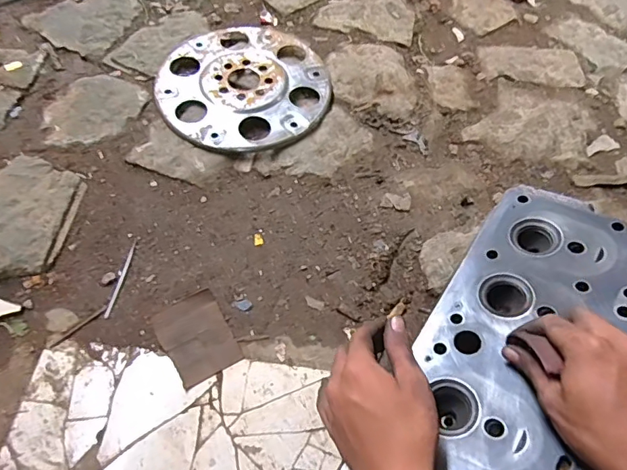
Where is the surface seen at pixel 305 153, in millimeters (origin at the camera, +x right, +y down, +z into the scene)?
(-12, -118, 705)

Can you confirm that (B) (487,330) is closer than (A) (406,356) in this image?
No

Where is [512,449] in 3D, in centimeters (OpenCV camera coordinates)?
(16.2, 17.5, 39.6)

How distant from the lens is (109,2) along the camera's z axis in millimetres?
822

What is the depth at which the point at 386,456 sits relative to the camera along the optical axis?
338 mm

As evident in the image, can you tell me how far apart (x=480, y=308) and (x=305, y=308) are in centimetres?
21.4

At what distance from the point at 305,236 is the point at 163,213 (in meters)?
0.194

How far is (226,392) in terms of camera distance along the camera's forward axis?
0.541 meters

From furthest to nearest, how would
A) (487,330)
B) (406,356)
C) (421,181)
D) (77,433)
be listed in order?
(421,181), (77,433), (487,330), (406,356)

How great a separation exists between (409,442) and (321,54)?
66.5cm

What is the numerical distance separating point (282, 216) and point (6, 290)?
0.348 meters

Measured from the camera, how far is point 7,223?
23.57 inches

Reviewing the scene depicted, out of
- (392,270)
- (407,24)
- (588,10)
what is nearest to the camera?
(392,270)

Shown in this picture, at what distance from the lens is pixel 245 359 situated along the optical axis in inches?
22.01

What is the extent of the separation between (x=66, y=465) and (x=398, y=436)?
0.361 meters

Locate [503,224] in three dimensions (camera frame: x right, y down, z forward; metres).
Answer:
(0.211, -0.012, 0.539)

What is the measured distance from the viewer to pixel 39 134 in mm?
689

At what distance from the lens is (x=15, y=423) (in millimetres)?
513

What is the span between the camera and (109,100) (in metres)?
0.727

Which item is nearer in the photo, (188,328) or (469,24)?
(188,328)

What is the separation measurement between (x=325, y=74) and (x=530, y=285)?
46.9cm

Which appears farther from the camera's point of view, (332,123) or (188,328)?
(332,123)

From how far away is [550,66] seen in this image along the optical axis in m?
0.849
